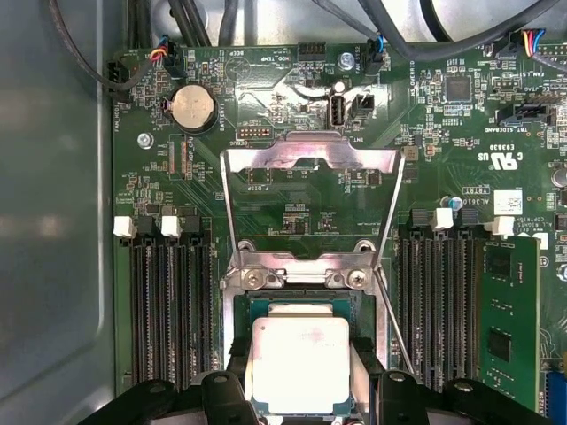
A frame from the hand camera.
Prompt: Looking at the chip seen at [457, 86], how wide is it? Use centimetres.
Response: Approximately 1.1 cm

Prompt: Camera distance of the chip seen at [457, 86]? Use centimetres.
Response: Approximately 16.1 cm

Prompt: how far is it the chip seen at [457, 86] to the board seen at [310, 210]
Use centimetres.
Response: Approximately 8.9 cm

